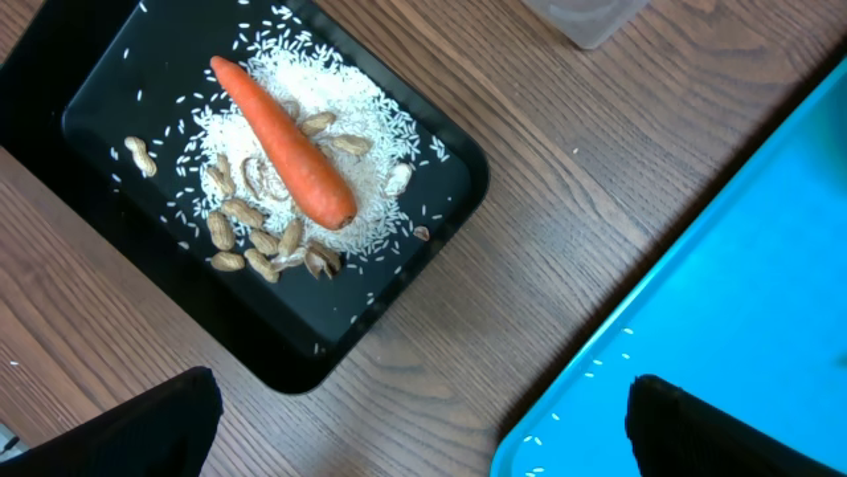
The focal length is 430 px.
Relative to where the black tray seen at x=72, y=110 is in the frame, is the carrot up or down?
Answer: down
Consider the carrot. Is the black tray seen at x=72, y=110 to its right or its left in the image?
Answer: left
